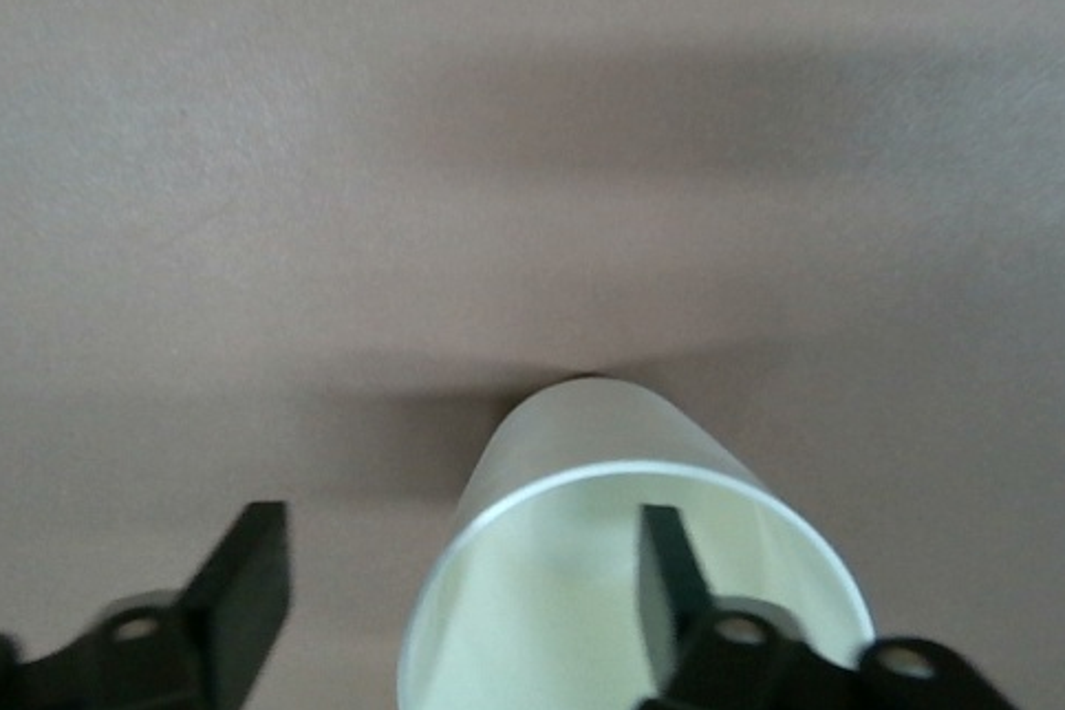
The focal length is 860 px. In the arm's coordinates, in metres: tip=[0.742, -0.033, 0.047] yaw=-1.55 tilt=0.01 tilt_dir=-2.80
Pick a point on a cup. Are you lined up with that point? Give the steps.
Cup: pixel (523, 667)
Going straight down, the gripper lands at: (460, 570)
Gap right in the image ≈ 0.012 m
Gap up in the image ≈ -0.027 m
Image right, in the arm's axes = (cos(yaw), sin(yaw)) = (cos(-1.55), sin(-1.55)) = (0.021, -1.000)
Image up, in the arm's axes = (-sin(yaw), cos(yaw)) = (1.000, 0.021)
Move = gap right · image right + gap up · image up = 0.012 · (0.021, -1.000) + (-0.027) · (1.000, 0.021) = (-0.027, -0.013) m
Goal = tip + move = (0.742, -0.033) + (-0.027, -0.013) = (0.715, -0.046) m
Distance to move = √((-0.027)² + (-0.013)²) = 0.030 m
Lined up (within 0.02 m)? 0.030 ≥ 0.02, so no
